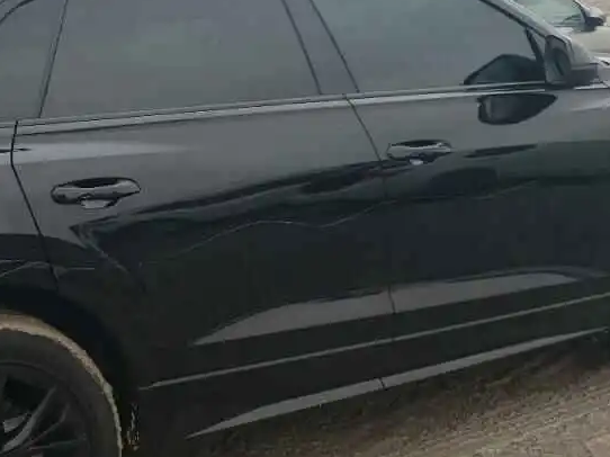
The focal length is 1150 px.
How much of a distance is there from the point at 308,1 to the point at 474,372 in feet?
5.94

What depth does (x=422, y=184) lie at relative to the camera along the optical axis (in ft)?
12.1

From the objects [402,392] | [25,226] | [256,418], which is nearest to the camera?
[25,226]

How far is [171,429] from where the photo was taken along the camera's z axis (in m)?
3.33

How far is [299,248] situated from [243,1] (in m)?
0.79

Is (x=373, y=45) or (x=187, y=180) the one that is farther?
(x=373, y=45)

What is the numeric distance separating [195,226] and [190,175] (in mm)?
147

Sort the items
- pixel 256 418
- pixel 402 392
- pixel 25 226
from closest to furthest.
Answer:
pixel 25 226 → pixel 256 418 → pixel 402 392

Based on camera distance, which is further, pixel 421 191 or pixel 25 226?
pixel 421 191

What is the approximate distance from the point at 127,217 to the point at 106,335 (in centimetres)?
33

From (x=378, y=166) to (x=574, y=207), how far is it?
0.89 meters

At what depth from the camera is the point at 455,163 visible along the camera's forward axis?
3785 mm

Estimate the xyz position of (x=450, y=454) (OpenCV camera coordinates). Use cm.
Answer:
(49, 78, 401)

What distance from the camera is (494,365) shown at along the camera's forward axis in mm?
4264

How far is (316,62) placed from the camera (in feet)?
11.9

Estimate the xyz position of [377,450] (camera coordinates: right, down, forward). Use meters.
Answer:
(0.25, 0.78, 4.05)

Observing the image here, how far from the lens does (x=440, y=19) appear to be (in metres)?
4.00

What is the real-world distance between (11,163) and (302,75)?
1.03 metres

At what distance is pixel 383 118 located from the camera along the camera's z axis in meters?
3.67

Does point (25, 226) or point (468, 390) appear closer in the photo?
point (25, 226)

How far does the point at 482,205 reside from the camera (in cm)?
386

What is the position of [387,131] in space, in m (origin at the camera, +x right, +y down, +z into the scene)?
(0.25, -0.30, 3.66)

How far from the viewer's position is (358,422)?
4284 millimetres
